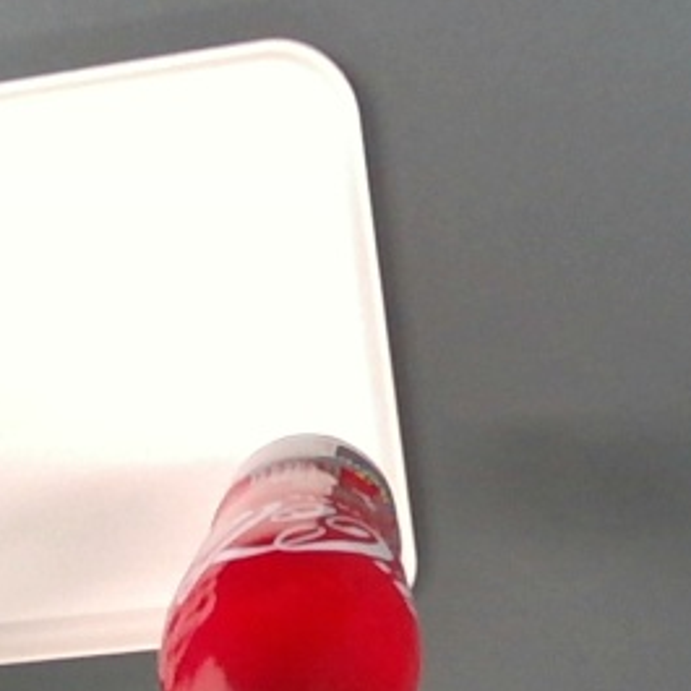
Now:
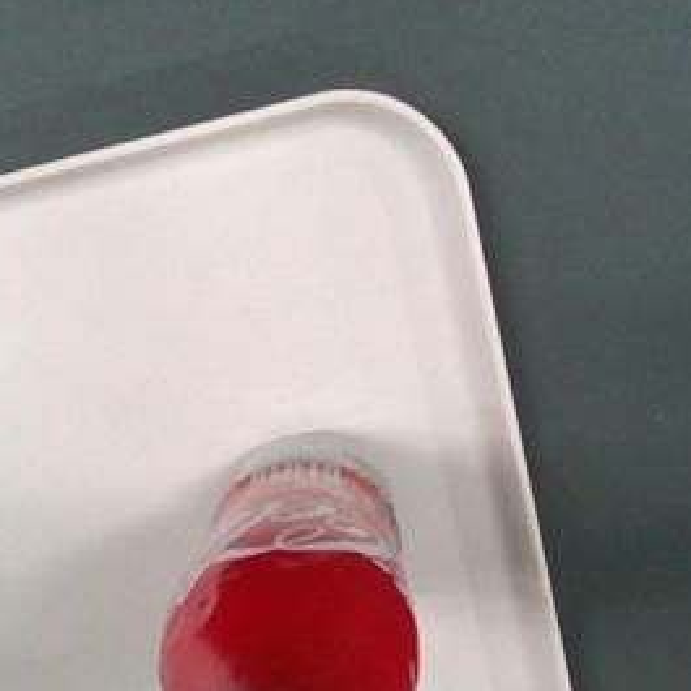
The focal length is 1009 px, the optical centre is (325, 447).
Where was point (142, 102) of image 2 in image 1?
[137, 36]
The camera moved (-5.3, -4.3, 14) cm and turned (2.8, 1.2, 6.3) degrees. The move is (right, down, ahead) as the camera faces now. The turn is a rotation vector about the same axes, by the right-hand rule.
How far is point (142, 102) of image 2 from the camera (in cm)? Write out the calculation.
In image 1: (137, 36)
Lens distortion: small
With the camera's turn undone = (137, 36) rotated by (-2.8, -1.2, -6.3) degrees = (78, 114)
Disparity in x = 78 - 142 = -64 px
Pixels from centre = 78 - 325 = -247 px
Depth = (focal length × move right - pixels from centre × move ahead) / disparity = (1009 × (-5.3) - (-247) × 14) / (-64) = (-5347.7 - (-3458)) / (-64) = -1889.7 / (-64) = 29.5 cm
